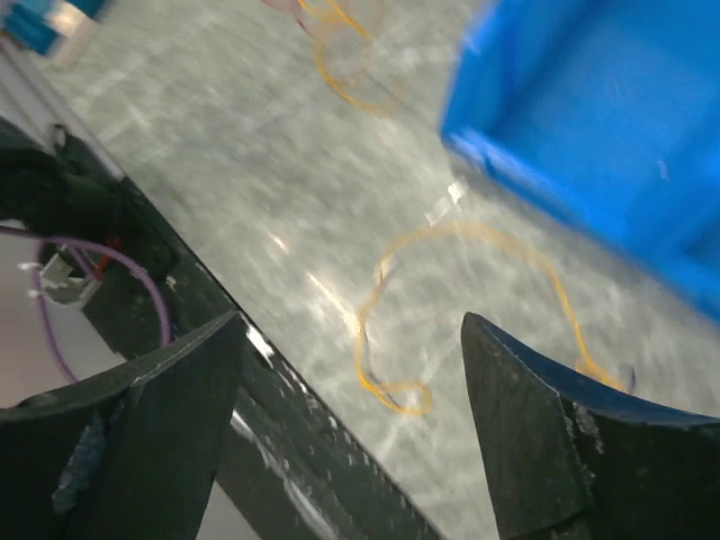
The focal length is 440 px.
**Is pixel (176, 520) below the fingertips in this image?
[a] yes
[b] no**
a

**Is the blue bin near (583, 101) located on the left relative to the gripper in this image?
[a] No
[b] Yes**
a

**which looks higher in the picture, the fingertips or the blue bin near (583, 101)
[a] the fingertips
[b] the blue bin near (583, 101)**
b

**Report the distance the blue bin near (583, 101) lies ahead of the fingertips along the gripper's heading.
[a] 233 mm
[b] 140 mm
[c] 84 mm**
a

